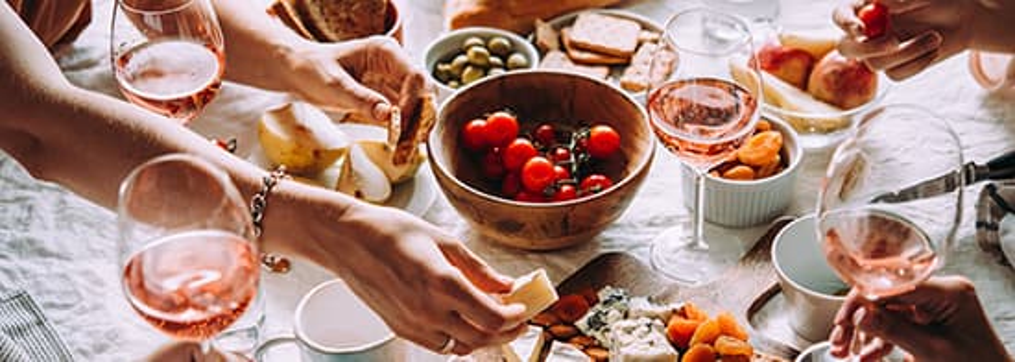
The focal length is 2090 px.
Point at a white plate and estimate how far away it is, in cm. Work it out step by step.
Position in the image: (401, 193)
Edge pixels: (255, 141), (434, 191)
Apparent size = sqrt((434 - 255)^2 + (191 - 141)^2) = 186 px
Actual size ≈ 15.6 cm
Depth = focal length * actual size / apparent size = 2090 * 15.6 / 186 = 175.3 cm
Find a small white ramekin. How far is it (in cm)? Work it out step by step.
Position in the image: (750, 193)
Edge pixels: (689, 207), (801, 157)
Apparent size = sqrt((801 - 689)^2 + (207 - 157)^2) = 123 px
Actual size ≈ 10.1 cm
Depth = focal length * actual size / apparent size = 2090 * 10.1 / 123 = 171.6 cm
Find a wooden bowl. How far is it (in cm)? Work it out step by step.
Position in the image: (532, 109)
Edge pixels: (432, 167), (654, 144)
Apparent size = sqrt((654 - 432)^2 + (167 - 144)^2) = 223 px
Actual size ≈ 18.6 cm
Depth = focal length * actual size / apparent size = 2090 * 18.6 / 223 = 174.3 cm
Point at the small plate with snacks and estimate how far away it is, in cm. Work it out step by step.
Position in the image: (344, 157)
Edge pixels: (257, 126), (436, 194)
Apparent size = sqrt((436 - 257)^2 + (194 - 126)^2) = 191 px
Actual size ≈ 16.1 cm
Depth = focal length * actual size / apparent size = 2090 * 16.1 / 191 = 176.2 cm
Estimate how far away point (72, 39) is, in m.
1.927
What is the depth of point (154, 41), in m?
1.598
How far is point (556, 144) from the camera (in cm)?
177.1
